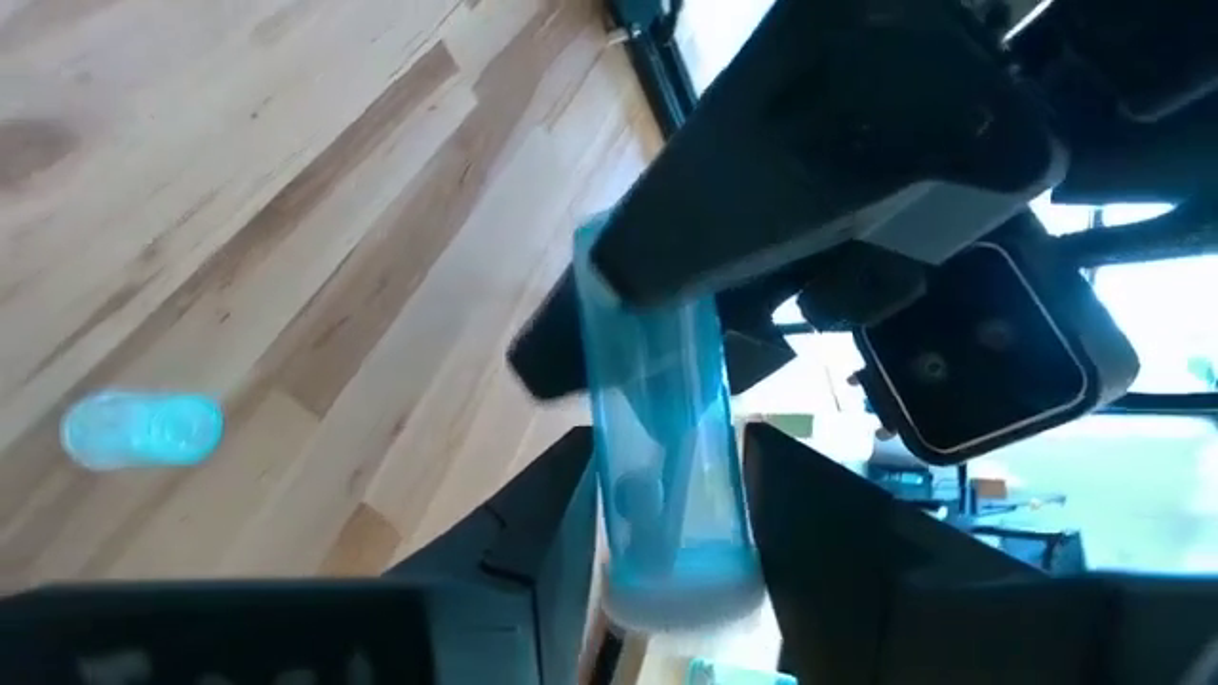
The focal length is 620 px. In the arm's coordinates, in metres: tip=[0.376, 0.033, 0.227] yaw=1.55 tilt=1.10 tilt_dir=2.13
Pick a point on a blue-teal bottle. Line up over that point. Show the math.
Blue-teal bottle: at (124, 429)
Where the gripper would land: (190, 439)
Error right in the picture ~ -0.013 m
Error up in the picture ~ 0.004 m
Picture right, in the arm's axes = (cos(yaw), sin(yaw)) = (cos(1.55), sin(1.55)) = (0.021, 1.000)
Picture up, in the arm's axes = (-sin(yaw), cos(yaw)) = (-1.000, 0.021)
Move = error right * picture right + error up * picture up = -0.013 * (0.021, 1.000) + 0.004 * (-1.000, 0.021) = (-0.004, -0.013) m
Goal = tip + move = (0.376, 0.033) + (-0.004, -0.013) = (0.372, 0.020) m
Length of the move = sqrt((-0.004)**2 + (-0.013)**2) = 0.014 m
Already lined up (within 0.02 m)? 0.014 < 0.02, so yes
